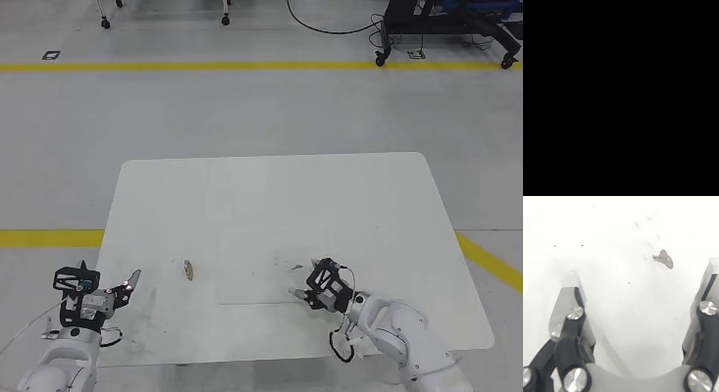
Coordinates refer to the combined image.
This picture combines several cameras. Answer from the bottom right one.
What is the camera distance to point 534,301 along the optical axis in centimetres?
18.2

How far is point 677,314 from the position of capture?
161mm

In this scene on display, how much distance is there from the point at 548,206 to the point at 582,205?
1.86 inches

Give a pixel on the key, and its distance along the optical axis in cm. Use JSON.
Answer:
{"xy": [664, 259], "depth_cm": 17.6}

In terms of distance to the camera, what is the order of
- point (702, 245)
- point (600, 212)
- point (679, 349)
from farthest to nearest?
1. point (600, 212)
2. point (702, 245)
3. point (679, 349)

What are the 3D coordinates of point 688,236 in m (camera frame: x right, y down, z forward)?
(0.078, -0.065, 0.179)

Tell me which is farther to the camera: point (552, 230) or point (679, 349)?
point (552, 230)

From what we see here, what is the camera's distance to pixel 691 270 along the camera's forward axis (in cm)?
16.9

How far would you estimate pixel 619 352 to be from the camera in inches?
6.29

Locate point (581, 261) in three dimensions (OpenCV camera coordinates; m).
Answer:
(-0.043, -0.037, 0.186)

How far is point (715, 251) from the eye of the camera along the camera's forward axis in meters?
0.171

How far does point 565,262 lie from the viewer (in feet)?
0.620

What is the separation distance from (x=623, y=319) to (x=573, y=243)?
0.344 feet

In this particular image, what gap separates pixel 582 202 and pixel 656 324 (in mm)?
177

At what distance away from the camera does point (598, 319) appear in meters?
0.169

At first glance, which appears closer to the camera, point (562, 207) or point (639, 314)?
point (639, 314)

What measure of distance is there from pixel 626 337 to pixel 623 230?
117 mm

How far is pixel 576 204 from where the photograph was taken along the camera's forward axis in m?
0.208
